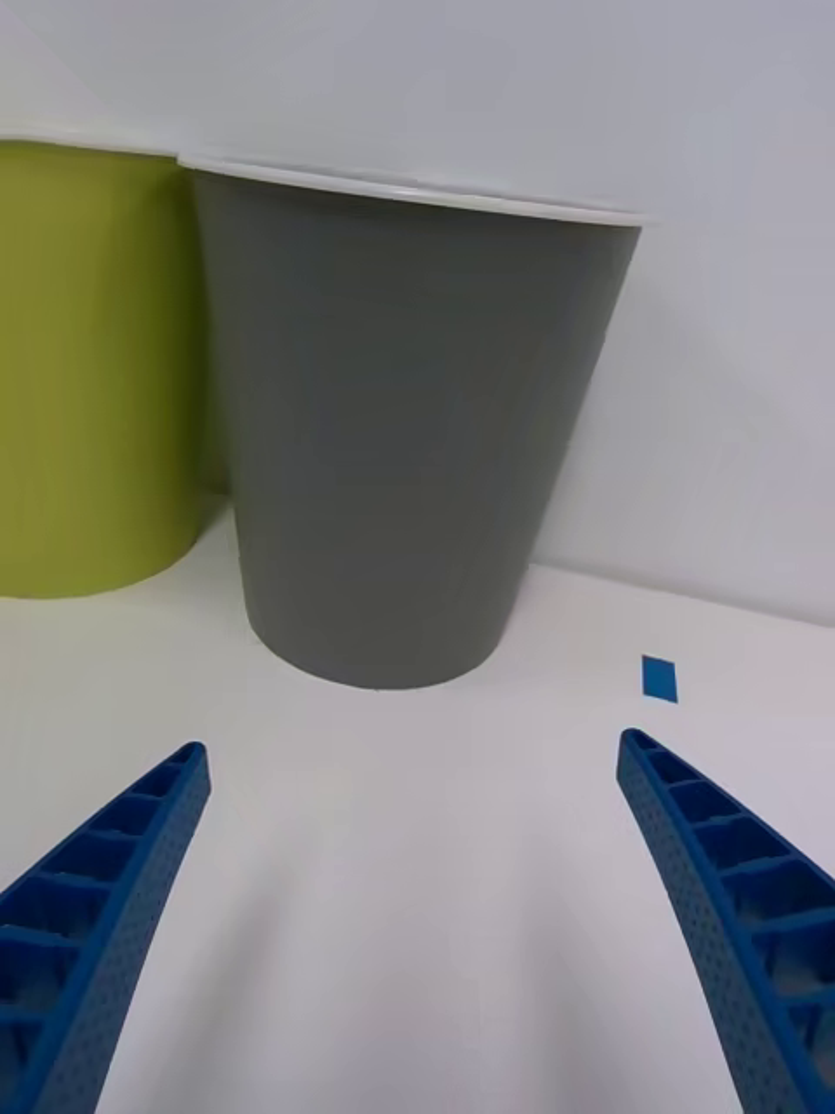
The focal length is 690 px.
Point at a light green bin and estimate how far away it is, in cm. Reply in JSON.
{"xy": [103, 331], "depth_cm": 31.5}
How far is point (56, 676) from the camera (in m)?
0.332
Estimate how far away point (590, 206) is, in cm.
36.5
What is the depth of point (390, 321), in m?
0.245
